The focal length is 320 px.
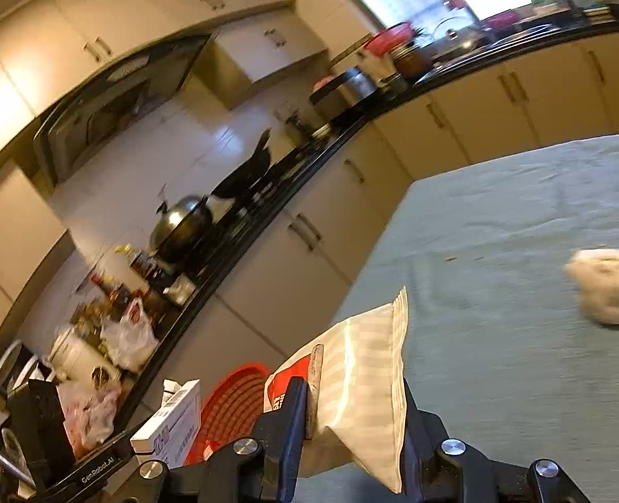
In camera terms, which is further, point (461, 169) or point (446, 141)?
point (446, 141)

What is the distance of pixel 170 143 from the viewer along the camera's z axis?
1.432 meters

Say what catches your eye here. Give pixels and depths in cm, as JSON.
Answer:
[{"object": "silver-and-red bag", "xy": [361, 386], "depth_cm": 9.8}, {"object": "crumpled white wad", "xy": [606, 283], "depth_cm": 14.5}]

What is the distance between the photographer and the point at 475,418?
18.4 cm

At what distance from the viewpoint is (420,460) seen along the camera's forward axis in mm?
66

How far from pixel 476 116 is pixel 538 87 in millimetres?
328

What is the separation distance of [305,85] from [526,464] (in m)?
2.315

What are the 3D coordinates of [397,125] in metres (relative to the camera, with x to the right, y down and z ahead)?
(0.411, -0.634, 1.429)

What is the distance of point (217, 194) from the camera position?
131.1 cm

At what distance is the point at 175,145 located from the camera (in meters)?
1.445

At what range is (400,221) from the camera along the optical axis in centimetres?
49.6

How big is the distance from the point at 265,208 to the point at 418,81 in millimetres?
999

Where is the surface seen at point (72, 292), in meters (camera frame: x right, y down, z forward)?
(-1.004, 0.117, 1.051)

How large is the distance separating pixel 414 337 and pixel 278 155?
1.685m

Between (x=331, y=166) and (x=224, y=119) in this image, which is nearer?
(x=331, y=166)

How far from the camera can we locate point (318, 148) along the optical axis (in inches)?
58.98

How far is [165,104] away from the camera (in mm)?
1432

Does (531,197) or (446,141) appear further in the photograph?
(446,141)
